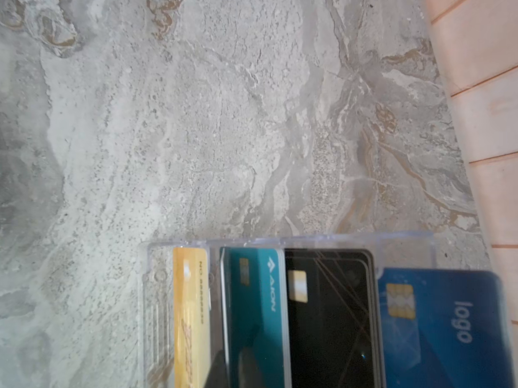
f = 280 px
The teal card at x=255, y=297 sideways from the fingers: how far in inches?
Right: 0.4 inches.
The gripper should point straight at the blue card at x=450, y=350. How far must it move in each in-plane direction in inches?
Right: 2.8 inches, then up: 0.3 inches.
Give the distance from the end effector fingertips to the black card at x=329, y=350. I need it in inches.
Approx. 1.4 inches.
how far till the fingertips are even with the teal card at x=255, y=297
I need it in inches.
Approx. 0.8 inches.
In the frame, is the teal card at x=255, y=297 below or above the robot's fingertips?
Above.
